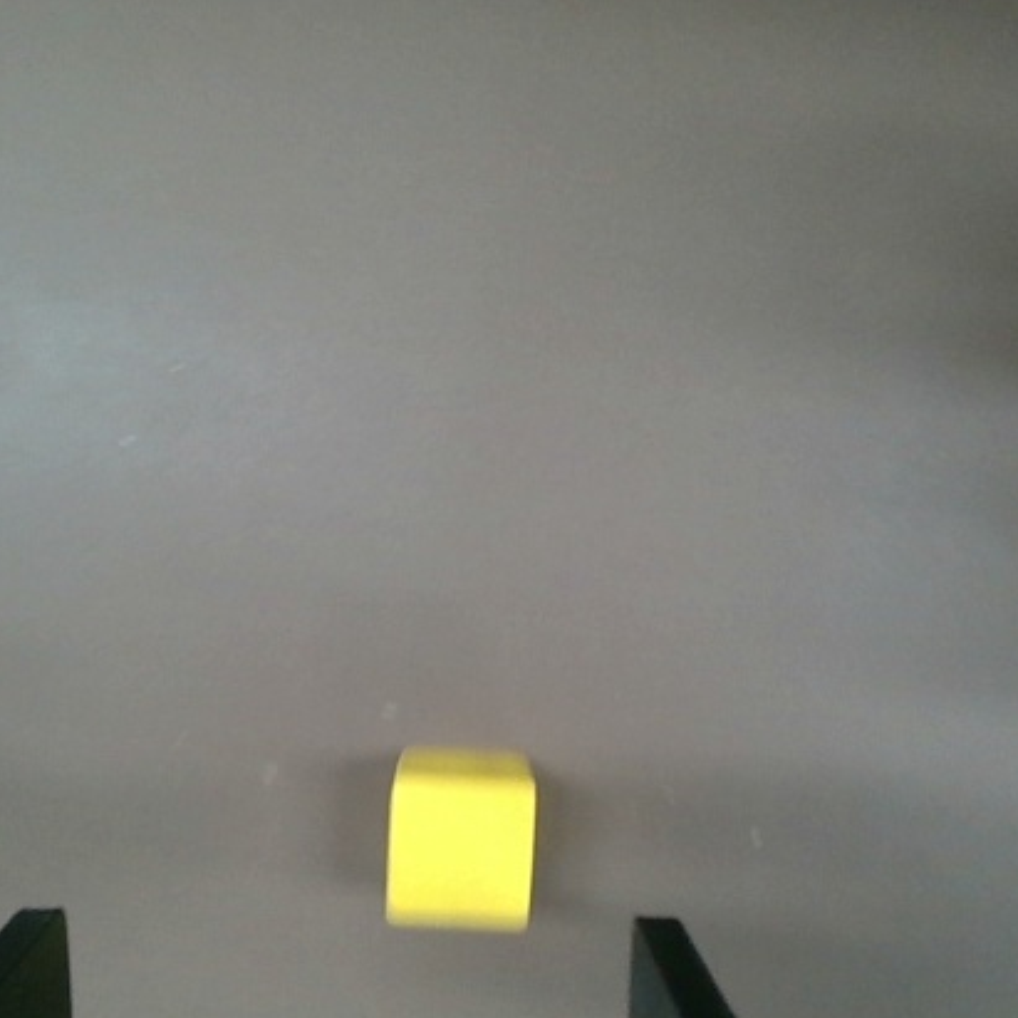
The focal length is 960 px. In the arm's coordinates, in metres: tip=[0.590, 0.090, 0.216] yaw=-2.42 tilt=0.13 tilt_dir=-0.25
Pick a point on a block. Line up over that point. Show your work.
Block: at (461, 803)
Where the gripper would land: (429, 735)
Gap right in the image ≈ 0.014 m
Gap up in the image ≈ -0.015 m
Image right, in the arm's axes = (cos(yaw), sin(yaw)) = (cos(-2.42), sin(-2.42)) = (-0.751, -0.661)
Image up, in the arm's axes = (-sin(yaw), cos(yaw)) = (0.661, -0.751)
Move = gap right · image right + gap up · image up = 0.014 · (-0.751, -0.661) + (-0.015) · (0.661, -0.751) = (-0.020, 0.002) m
Goal = tip + move = (0.590, 0.090) + (-0.020, 0.002) = (0.570, 0.092) m
Distance to move = √((-0.020)² + 0.002²) = 0.02010 m
Lined up to begin with (within 0.02 m)? 0.02010 ≥ 0.02, so no
